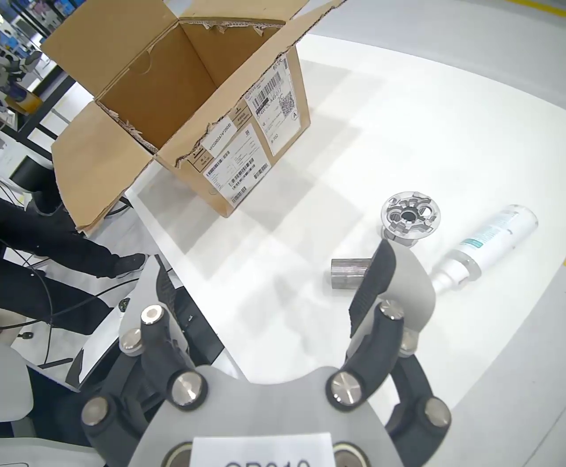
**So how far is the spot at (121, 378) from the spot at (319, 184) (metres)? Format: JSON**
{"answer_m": 0.327}

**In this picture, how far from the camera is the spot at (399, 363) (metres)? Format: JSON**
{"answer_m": 0.076}

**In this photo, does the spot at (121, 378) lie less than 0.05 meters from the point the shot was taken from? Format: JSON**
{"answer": false}

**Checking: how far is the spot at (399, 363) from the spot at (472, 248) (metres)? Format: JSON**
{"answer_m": 0.218}

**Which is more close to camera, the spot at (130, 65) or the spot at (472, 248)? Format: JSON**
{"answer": "spot at (472, 248)"}

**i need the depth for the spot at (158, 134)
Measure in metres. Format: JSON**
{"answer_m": 0.464}

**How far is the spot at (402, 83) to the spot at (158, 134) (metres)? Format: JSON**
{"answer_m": 0.506}

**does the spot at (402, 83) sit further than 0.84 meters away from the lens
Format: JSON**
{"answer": false}

